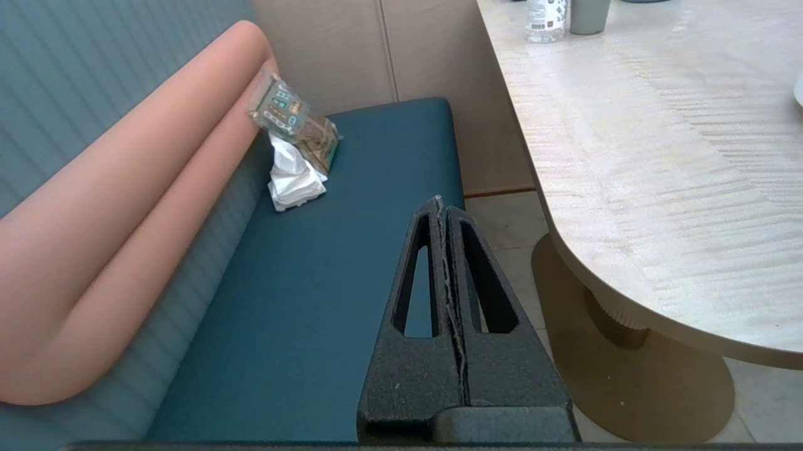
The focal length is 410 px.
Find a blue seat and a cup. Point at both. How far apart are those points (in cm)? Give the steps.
Blue seat: pixel (266, 386), depth ≈ 67.4 cm
Cup: pixel (584, 17), depth ≈ 77.2 cm
Offset in the image plane ≈ 88.0 cm
Depth offset = 77.2 - 67.4 = 9.8 cm
Straight-line distance = √(offset in the image plane² + depth offset²) = √(88.0² + 9.8²) = 88.5 cm
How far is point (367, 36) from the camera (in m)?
1.423
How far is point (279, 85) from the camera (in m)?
1.194
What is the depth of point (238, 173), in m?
1.039
